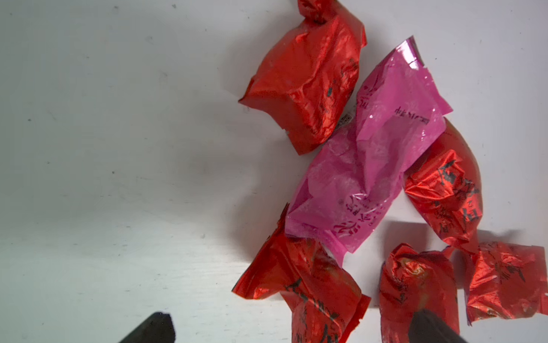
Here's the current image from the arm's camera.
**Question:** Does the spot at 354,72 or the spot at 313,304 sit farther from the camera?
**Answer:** The spot at 354,72

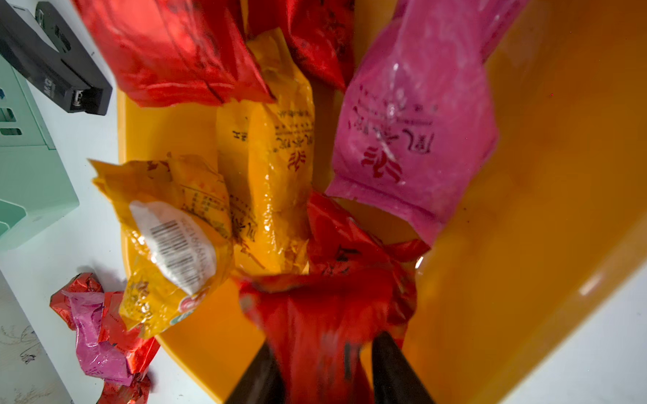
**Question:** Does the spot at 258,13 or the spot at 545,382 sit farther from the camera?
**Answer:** The spot at 545,382

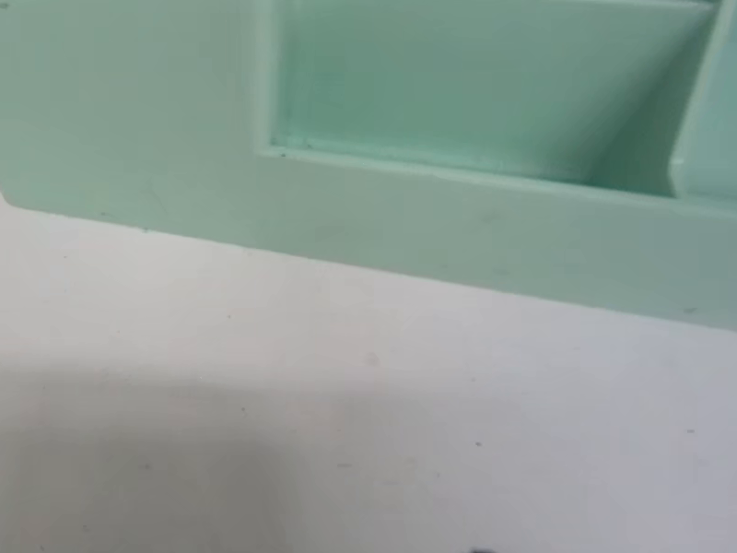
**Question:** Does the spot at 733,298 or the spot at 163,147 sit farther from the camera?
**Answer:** The spot at 733,298

